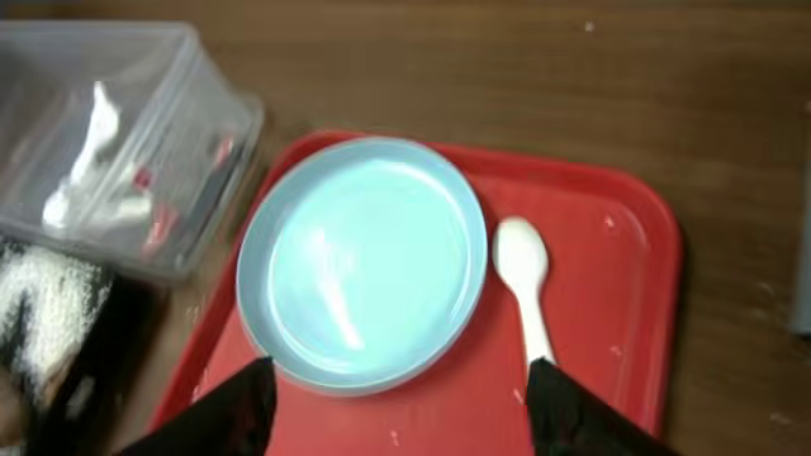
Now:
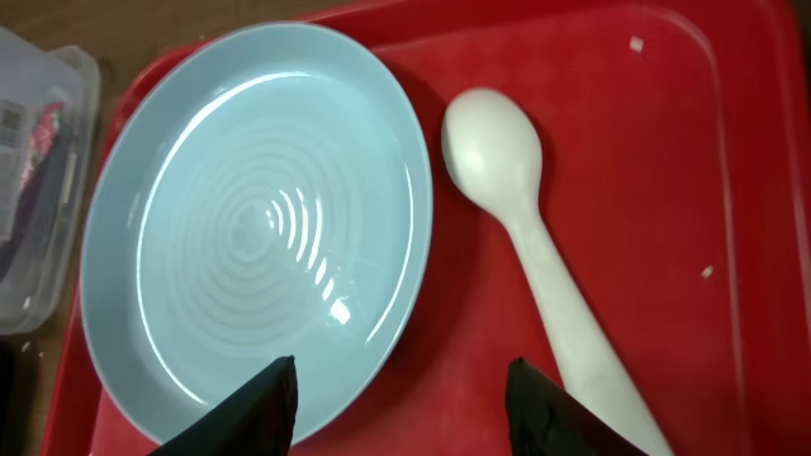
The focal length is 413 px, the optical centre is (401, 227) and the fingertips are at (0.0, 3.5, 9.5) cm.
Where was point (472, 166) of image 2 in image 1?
[507, 260]
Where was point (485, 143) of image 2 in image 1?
[518, 249]
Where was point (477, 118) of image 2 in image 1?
[516, 233]
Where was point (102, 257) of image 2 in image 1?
[253, 245]
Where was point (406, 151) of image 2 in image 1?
[471, 245]
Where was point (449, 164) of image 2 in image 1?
[494, 255]
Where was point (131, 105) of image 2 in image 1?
[298, 155]
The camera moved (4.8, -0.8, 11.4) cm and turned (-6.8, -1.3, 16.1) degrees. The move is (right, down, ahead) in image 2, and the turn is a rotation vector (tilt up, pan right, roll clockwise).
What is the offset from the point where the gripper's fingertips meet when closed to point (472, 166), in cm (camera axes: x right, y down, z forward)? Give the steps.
Same point in image 1: (507, 260)
Lens distortion: small
With the camera's turn undone = (507, 260) rotated by (6.8, 1.3, -16.1) degrees = (515, 179)
Shift in x = 515 - 472 = 43 px
Pixels from centre = 515 - 401 = 114 px
Depth = (focal length × move right - pixels from centre × move ahead) / shift = (413 × 4.8 - 114 × 11.4) / 43 = (1982.4 - 1299.6) / 43 = 682.8 / 43 = 15.9 cm
Right of the camera = (x - centre x) × depth / focal length = (472 - 401) × 15.9 / 413 = 2.7 cm
Down from the camera = (y - centre y) × depth / focal length = (166 - 227) × 15.9 / 413 = -2.3 cm
From the fingertips = (right, down, depth) - fingertips = (2.7, -2.3, 15.9) - (0.0, 3.5, 9.5) = (2.7, -5.8, 6.4) cm
Would closing now pinch that exact spot? no
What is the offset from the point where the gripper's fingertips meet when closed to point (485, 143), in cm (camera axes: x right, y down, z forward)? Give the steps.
Same point in image 1: (518, 249)
Lens distortion: small
With the camera's turn undone = (518, 249) rotated by (6.8, 1.3, -16.1) degrees = (523, 165)
Shift in x = 523 - 485 = 38 px
Pixels from centre = 523 - 401 = 122 px
Depth = (focal length × move right - pixels from centre × move ahead) / shift = (413 × 4.8 - 122 × 11.4) / 38 = (1982.4 - 1390.8) / 38 = 591.6 / 38 = 15.6 cm
Right of the camera = (x - centre x) × depth / focal length = (485 - 401) × 15.6 / 413 = 3.2 cm
Down from the camera = (y - centre y) × depth / focal length = (143 - 227) × 15.6 / 413 = -3.2 cm
From the fingertips = (right, down, depth) - fingertips = (3.2, -3.2, 15.6) - (0.0, 3.5, 9.5) = (3.2, -6.7, 6.1) cm
Would closing now pinch that exact spot? no
